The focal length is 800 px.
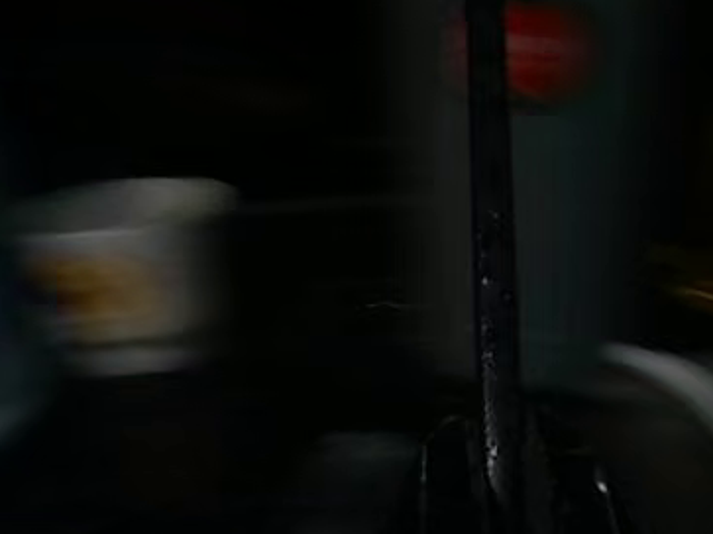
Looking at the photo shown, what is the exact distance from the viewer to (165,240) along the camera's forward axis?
0.38m

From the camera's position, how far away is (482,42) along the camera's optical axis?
116 millimetres

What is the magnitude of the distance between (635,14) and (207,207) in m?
0.22

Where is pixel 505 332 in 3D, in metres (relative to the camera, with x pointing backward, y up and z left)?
(-0.102, -0.008, -0.019)

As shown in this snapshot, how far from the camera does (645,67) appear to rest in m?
0.31

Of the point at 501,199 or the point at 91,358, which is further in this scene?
the point at 91,358

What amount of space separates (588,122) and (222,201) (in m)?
0.21

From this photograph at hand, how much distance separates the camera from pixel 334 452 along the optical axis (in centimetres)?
30.8

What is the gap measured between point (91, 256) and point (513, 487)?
305mm

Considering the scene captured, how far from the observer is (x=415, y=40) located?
0.30 m

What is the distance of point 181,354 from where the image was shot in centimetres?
39.6

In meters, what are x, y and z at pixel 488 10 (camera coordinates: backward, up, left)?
(-0.117, 0.037, -0.019)

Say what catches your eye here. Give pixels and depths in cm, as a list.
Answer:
- thin dark rod [484, 160]: 11.0 cm

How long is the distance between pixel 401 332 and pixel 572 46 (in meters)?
0.17

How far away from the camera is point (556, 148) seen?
1.008 feet

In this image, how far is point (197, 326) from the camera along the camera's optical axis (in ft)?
1.32

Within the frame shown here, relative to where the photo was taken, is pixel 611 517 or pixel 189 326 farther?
pixel 189 326

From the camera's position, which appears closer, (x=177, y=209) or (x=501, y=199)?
(x=501, y=199)
